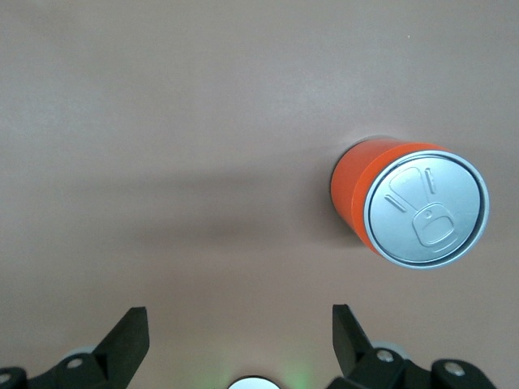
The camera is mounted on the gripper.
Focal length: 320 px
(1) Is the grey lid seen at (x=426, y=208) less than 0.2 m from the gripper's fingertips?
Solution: No
